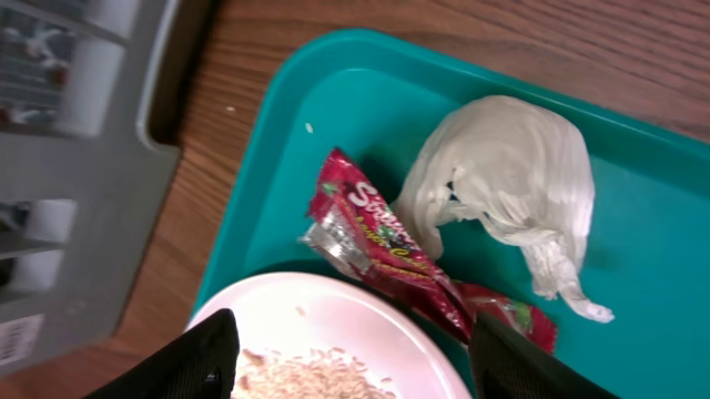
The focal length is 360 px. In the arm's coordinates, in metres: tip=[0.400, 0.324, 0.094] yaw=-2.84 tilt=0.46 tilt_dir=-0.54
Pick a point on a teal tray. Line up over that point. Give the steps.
Teal tray: at (368, 88)
Where the gripper would land: (397, 267)
Gap right in the picture: about -0.023 m
Gap up in the picture: about 0.083 m
Picture right, in the arm's axes = (cos(yaw), sin(yaw)) = (cos(-2.84), sin(-2.84)) = (-0.955, -0.297)
Picture up, in the arm's axes = (-sin(yaw), cos(yaw)) = (0.297, -0.955)
Move = gap right * picture right + gap up * picture up = -0.023 * (-0.955, -0.297) + 0.083 * (0.297, -0.955) = (0.047, -0.072) m
Target = tip + move = (0.400, 0.324) + (0.047, -0.072) = (0.447, 0.252) m
Length of the move = sqrt(0.047^2 + (-0.072)^2) = 0.086 m
Lined up before the move (within 0.02 m)? 0.086 >= 0.02, so no
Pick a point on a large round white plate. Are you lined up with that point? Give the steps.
Large round white plate: at (302, 310)
Where the gripper would land: (397, 267)
Gap right in the picture: about -0.058 m
Gap up in the picture: about -0.038 m
Picture right, in the arm's axes = (cos(yaw), sin(yaw)) = (cos(-2.84), sin(-2.84)) = (-0.955, -0.297)
Picture up, in the arm's axes = (-sin(yaw), cos(yaw)) = (0.297, -0.955)
Move = gap right * picture right + gap up * picture up = -0.058 * (-0.955, -0.297) + (-0.038) * (0.297, -0.955) = (0.044, 0.054) m
Target = tip + move = (0.400, 0.324) + (0.044, 0.054) = (0.444, 0.378) m
Length of the move = sqrt(0.044^2 + 0.054^2) = 0.070 m
Lined up (within 0.02 m)? 0.070 >= 0.02, so no
